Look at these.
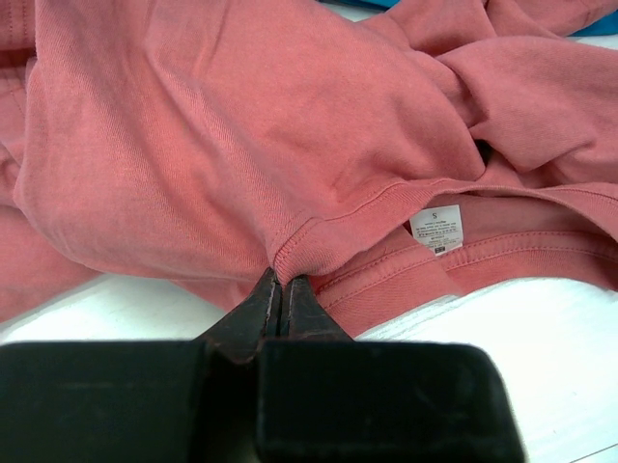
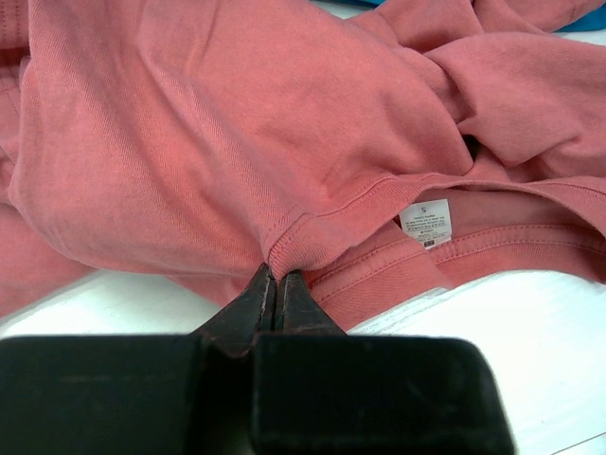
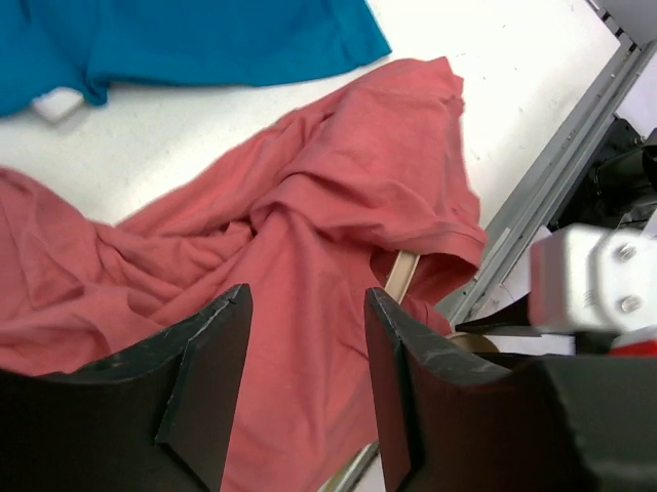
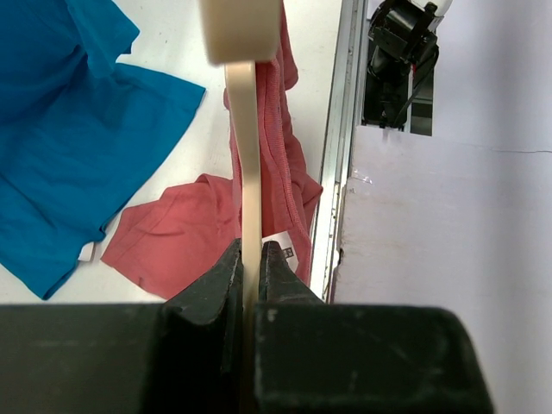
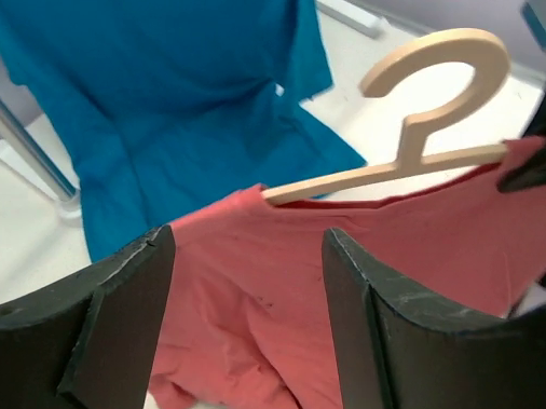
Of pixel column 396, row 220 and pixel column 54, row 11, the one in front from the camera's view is pixel column 396, row 220.
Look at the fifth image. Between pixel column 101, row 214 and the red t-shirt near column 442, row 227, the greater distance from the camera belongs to pixel column 101, row 214.
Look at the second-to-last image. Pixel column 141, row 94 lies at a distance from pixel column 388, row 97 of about four hundred twelve millimetres.
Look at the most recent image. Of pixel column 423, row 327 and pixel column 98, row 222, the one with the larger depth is pixel column 98, row 222.
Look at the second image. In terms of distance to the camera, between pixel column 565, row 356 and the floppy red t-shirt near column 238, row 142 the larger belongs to pixel column 565, row 356.
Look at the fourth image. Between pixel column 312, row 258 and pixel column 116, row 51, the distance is three hundred eighty-five millimetres.
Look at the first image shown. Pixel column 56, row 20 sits one hundred sixty-three millimetres from the camera.
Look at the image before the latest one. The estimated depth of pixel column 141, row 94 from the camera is five hundred sixty-six millimetres.
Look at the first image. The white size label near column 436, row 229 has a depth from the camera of one hundred ninety-six millimetres.
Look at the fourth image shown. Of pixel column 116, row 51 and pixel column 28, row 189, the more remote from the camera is pixel column 28, row 189.
